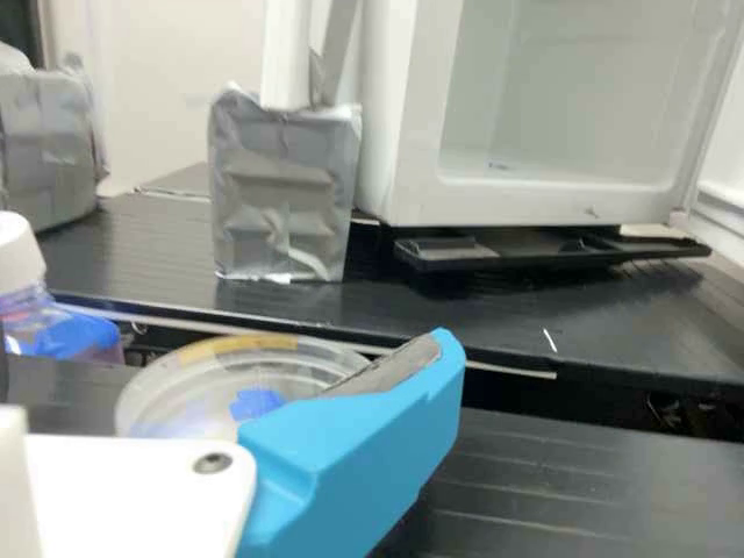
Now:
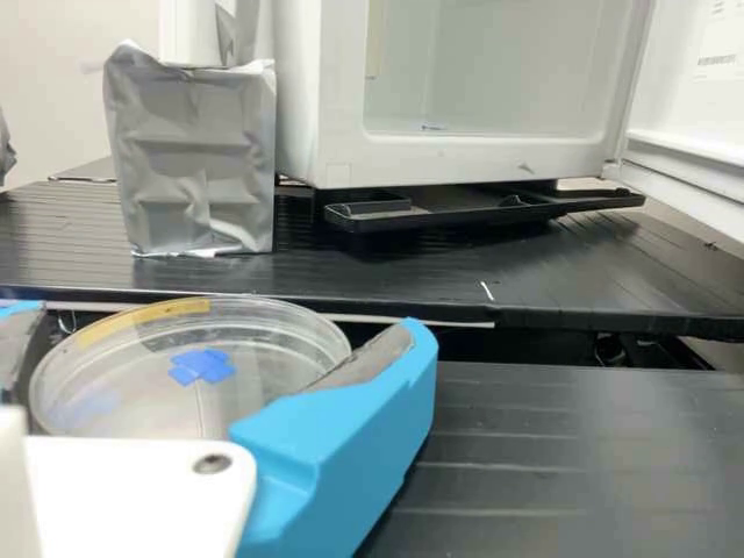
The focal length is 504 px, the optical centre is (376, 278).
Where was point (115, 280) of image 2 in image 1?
[198, 300]
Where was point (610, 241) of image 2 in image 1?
[672, 292]
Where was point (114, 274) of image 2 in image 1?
[197, 294]
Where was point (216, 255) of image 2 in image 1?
[291, 281]
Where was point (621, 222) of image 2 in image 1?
[684, 272]
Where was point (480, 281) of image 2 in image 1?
[543, 330]
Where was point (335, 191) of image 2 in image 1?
[405, 228]
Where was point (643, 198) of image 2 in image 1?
[709, 250]
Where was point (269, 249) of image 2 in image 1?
[339, 279]
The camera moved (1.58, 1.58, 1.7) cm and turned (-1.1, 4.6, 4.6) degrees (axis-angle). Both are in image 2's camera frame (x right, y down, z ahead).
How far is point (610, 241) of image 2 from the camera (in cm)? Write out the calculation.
Match in image 1: (672, 292)
Lens distortion: small
With the camera's turn undone = (672, 292) rotated by (1.1, -4.6, -4.6) degrees = (620, 261)
Disparity in y = 261 - 241 = 20 px
Pixels from centre = 261 - 278 = -17 px
Depth = (focal length * move down - pixels from centre * move ahead) / disparity = (504 * 1.58 - (-17) * 1.7) / 20 = (796.32 - (-28.9)) / 20 = 825.22 / 20 = 41.3 cm
